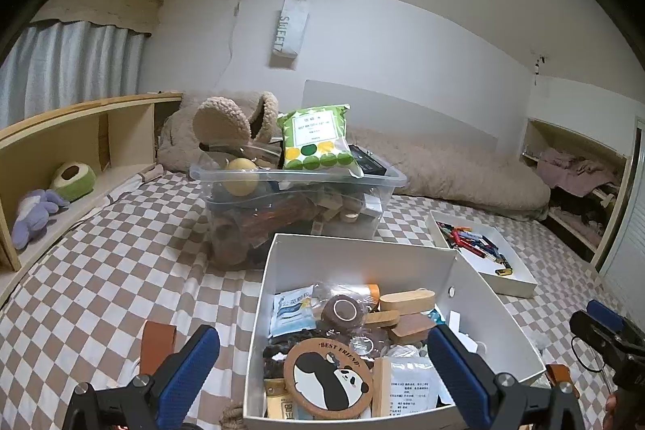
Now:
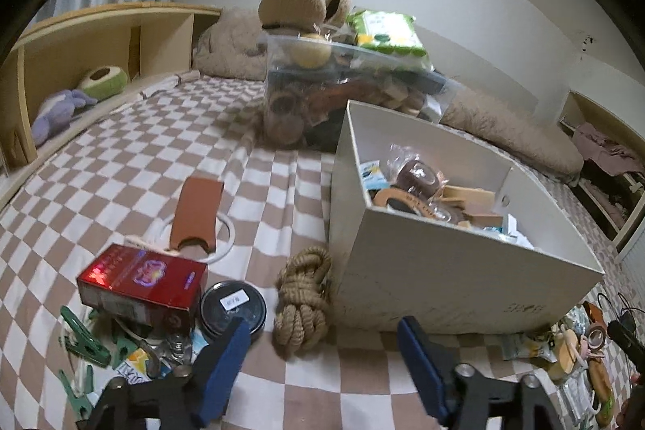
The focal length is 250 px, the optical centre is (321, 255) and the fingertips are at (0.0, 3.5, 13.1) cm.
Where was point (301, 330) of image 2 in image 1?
out of view
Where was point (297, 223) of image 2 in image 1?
[237, 362]
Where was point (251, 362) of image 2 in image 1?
out of view
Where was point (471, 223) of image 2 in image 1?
[396, 345]
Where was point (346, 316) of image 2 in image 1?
out of view
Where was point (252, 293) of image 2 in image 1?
out of view
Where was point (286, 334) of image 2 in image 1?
out of view
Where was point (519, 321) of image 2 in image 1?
out of view
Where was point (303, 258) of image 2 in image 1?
[233, 411]
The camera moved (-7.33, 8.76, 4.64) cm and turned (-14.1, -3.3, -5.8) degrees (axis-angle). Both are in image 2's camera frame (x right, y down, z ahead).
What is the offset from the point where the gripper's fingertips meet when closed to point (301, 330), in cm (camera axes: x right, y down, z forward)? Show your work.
Same point in image 1: out of view, so can't triangulate
Estimated depth: about 15.8 cm
Right of the camera: about -1.3 cm
Down from the camera: about 4.9 cm
Offset = (right, down, depth) - fingertips = (-1.3, 4.9, 15.8) - (0.0, 3.5, 13.1) = (-1.3, 1.4, 2.7) cm
Would closing now pinch that exact spot? no
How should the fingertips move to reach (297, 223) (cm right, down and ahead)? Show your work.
Same point in image 1: (237, 362)
Lens distortion: too large to triangulate
Estimated depth: about 26.8 cm
Right of the camera = (x - centre x) * depth / focal length = (297 - 321) * 26.8 / 250 = -2.6 cm
Down from the camera = (y - centre y) * depth / focal length = (223 - 255) * 26.8 / 250 = -3.4 cm
Offset = (right, down, depth) - fingertips = (-2.6, -3.4, 26.8) - (0.0, 3.5, 13.1) = (-2.6, -6.9, 13.7) cm
Would closing now pinch that exact spot? no
